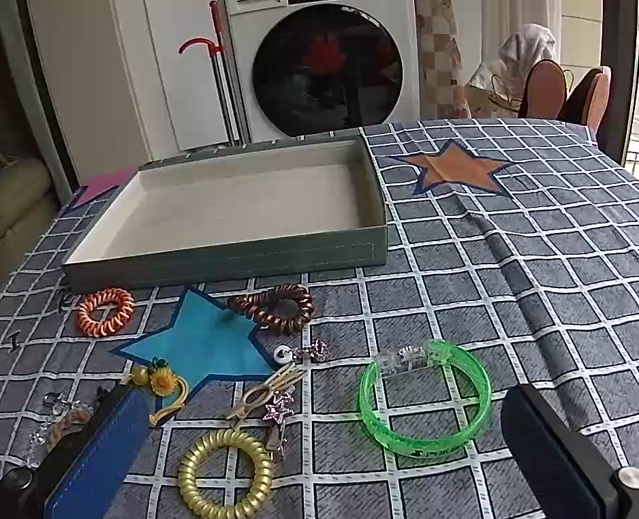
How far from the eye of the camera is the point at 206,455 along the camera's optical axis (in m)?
0.209

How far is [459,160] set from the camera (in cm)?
47.7

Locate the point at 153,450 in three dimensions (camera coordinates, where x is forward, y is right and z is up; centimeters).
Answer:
(21.4, -9.8, -11.1)

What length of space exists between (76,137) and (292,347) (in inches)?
43.81

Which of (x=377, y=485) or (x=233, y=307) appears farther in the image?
(x=233, y=307)

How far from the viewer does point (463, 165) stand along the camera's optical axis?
1.527 feet

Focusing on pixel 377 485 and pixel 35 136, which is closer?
pixel 377 485

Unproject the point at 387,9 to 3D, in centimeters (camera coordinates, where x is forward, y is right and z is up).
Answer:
(116.5, 21.5, 80.7)

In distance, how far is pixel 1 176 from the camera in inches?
36.71

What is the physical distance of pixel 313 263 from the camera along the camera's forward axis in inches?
12.95

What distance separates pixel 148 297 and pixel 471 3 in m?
1.550

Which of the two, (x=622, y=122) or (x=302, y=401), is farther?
(x=622, y=122)

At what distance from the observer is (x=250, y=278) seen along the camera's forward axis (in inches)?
13.36

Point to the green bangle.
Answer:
(425, 398)

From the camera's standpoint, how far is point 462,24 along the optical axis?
4.322 feet

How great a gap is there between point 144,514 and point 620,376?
29.1cm

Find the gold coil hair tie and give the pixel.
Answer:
(226, 476)

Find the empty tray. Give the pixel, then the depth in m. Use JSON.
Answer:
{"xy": [226, 258], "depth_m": 0.327}

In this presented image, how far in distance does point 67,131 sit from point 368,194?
1044 mm

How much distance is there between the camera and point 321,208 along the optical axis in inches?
16.26
